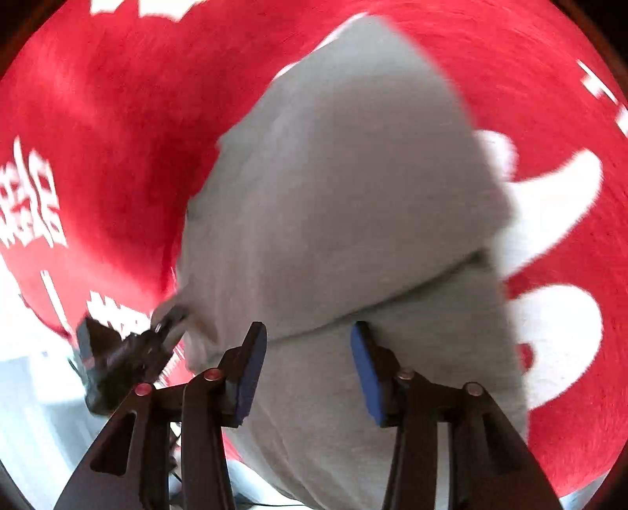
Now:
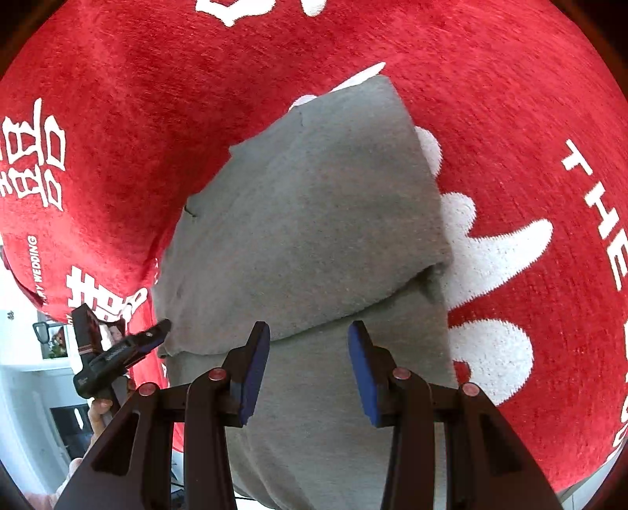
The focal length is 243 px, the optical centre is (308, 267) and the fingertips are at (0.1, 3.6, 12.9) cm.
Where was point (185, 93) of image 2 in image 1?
[156, 95]
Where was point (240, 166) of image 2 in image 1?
[231, 158]
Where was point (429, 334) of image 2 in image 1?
[487, 317]
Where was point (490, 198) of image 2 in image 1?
[523, 132]
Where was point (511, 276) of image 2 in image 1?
[569, 226]
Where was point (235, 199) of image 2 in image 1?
[236, 192]
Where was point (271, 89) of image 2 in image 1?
[245, 71]
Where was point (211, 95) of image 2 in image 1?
[183, 90]
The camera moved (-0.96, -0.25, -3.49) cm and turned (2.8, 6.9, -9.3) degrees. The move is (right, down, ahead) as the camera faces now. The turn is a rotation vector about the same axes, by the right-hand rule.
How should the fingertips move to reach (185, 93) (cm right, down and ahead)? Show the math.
In image 1: (156, 95)
Lens distortion: too large to triangulate
Estimated depth ≈ 18.4 cm
Right of the camera ≈ -13.2 cm
Down from the camera ≈ -18.6 cm
From the fingertips = (right, down, depth) − fingertips = (-13.2, -18.6, 18.4) − (0.1, 3.6, 12.9) = (-13.3, -22.2, 5.5) cm
Between the fingers? no
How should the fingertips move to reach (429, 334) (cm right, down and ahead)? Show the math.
In image 1: (487, 317)
Lens distortion: too large to triangulate
Estimated depth ≈ 12.5 cm
Right of the camera ≈ 7.0 cm
Down from the camera ≈ 3.9 cm
From the fingertips = (right, down, depth) − fingertips = (7.0, 3.9, 12.5) − (0.1, 3.6, 12.9) = (6.9, 0.3, -0.4) cm
Between the fingers? no
